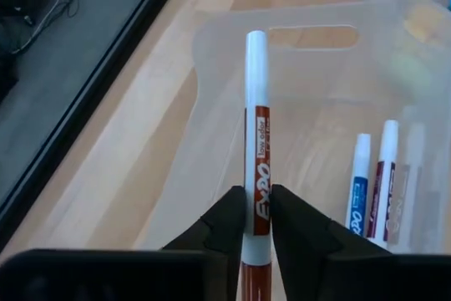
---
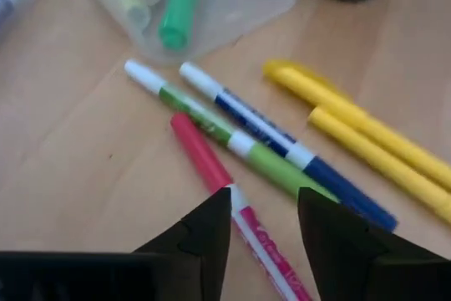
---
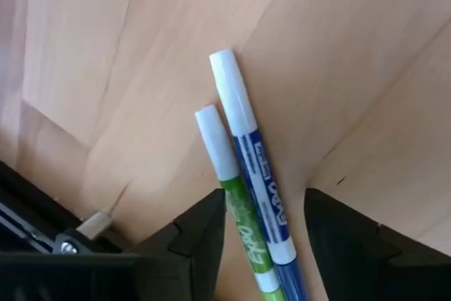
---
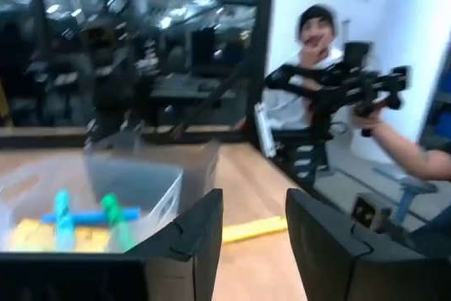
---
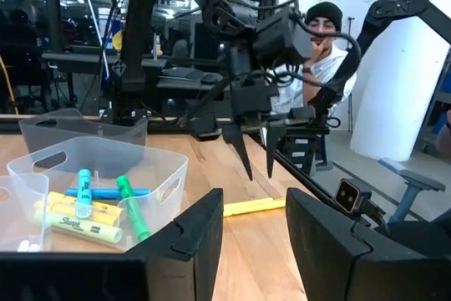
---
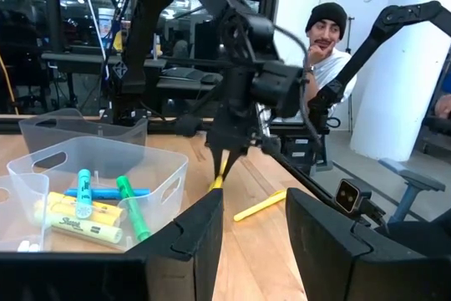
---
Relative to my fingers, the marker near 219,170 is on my left.
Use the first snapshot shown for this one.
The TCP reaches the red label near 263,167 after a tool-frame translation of 0.1 in right, 0.6 in up and 0.1 in back.
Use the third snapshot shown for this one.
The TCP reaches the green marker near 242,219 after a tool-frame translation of 0.2 in left, 0.5 in down and 0.2 in forward.
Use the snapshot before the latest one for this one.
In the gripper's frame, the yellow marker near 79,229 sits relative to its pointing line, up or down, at 6.0 in down.
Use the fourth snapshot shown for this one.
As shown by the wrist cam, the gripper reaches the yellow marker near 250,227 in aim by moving down.
